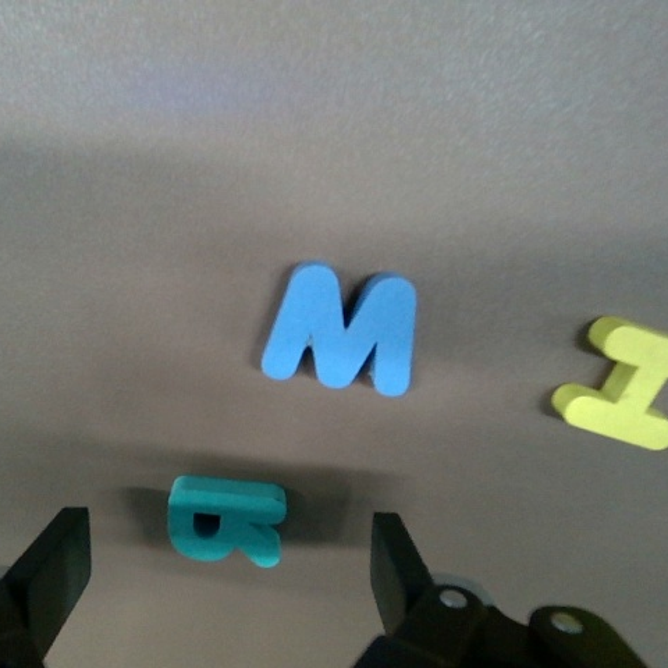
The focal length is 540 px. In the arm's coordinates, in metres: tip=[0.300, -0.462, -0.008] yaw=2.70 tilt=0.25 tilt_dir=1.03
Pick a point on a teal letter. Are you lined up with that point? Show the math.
Teal letter: pixel (224, 518)
Going straight down, the gripper lands at: (230, 543)
Offset right in the picture ~ -0.002 m
Offset up in the picture ~ 0.013 m
Picture right, in the arm's axes = (cos(yaw), sin(yaw)) = (cos(2.70), sin(2.70)) = (-0.904, 0.427)
Picture up, in the arm's axes = (-sin(yaw), cos(yaw)) = (-0.427, -0.904)
Move = offset right * picture right + offset up * picture up = -0.002 * (-0.904, 0.427) + 0.013 * (-0.427, -0.904) = (-0.004, -0.013) m
Target = tip + move = (0.300, -0.462) + (-0.004, -0.013) = (0.296, -0.475) m
Distance to move = sqrt((-0.004)**2 + (-0.013)**2) = 0.014 m
Lined up (within 0.02 m)? 0.014 < 0.02, so yes
